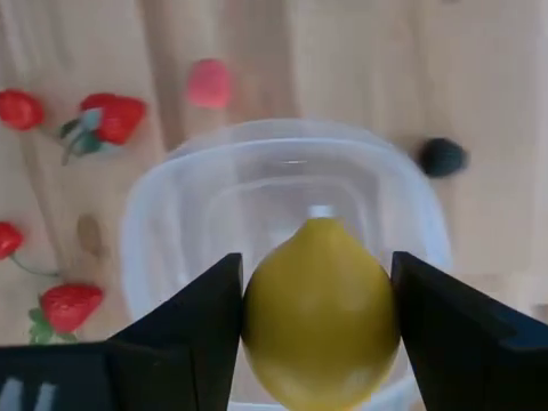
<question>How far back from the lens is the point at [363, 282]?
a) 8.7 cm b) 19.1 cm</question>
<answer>a)</answer>
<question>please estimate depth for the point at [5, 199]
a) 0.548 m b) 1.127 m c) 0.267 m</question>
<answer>c)</answer>
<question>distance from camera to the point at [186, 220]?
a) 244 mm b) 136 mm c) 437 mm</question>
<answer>a)</answer>
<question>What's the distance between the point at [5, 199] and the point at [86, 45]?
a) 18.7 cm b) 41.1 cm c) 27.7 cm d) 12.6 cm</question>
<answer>d)</answer>
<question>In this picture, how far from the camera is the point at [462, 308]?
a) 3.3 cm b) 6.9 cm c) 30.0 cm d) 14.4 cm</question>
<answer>b)</answer>
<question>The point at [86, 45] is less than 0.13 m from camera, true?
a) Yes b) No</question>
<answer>b)</answer>
